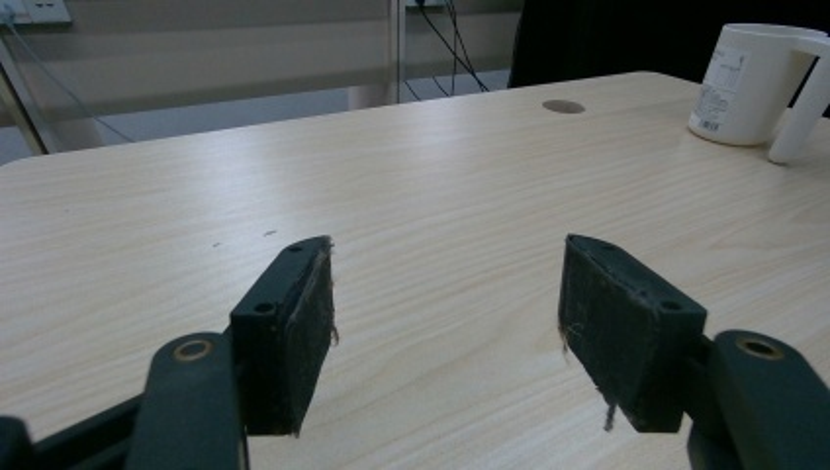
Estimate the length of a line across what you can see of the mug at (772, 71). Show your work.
Actual size ≈ 11.0 cm
Edges: (747, 145), (788, 26)
Size in pixels = √((788 - 747)² + (145 - 26)²) = 126 px
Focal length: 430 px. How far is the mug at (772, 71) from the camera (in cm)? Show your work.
Distance from the camera = focal length · actual size / size in pixels = 430 · 11.0 / 126 = 37.5 cm
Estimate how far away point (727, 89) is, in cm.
38.0
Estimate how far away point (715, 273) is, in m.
0.242
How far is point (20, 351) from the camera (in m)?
0.180
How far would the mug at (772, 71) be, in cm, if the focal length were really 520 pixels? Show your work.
Distance from the camera = focal length · actual size / size in pixels = 520 · 11.0 / 126 = 45.4 cm
